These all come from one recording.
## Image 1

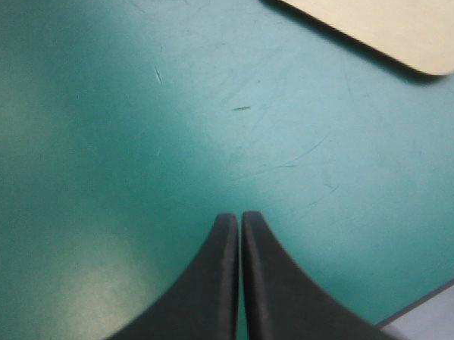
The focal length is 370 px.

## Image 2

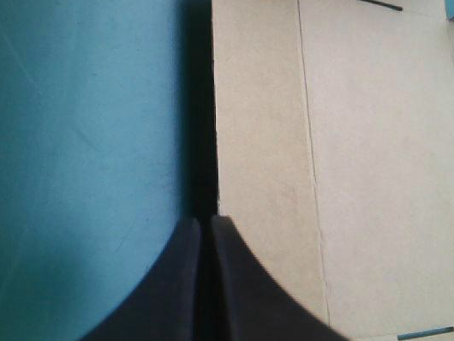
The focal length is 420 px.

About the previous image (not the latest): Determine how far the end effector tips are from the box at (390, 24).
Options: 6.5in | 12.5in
6.5in
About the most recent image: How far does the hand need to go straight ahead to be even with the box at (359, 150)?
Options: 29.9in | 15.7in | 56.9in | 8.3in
8.3in
